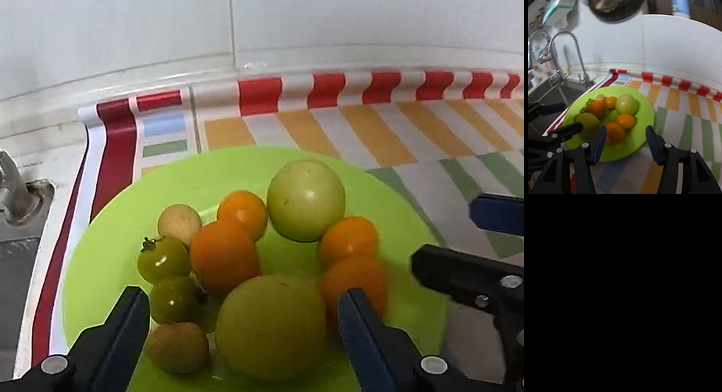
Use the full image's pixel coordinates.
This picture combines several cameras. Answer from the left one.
The big yellow-green fruit at 270,327 — how wide is it in reality? 1.9 in
Which is the far one, the striped cloth at 457,128 or the pale green tomato at 306,201? the striped cloth
Depth of the big yellow-green fruit at 270,327 from the viewer? 5.4 in
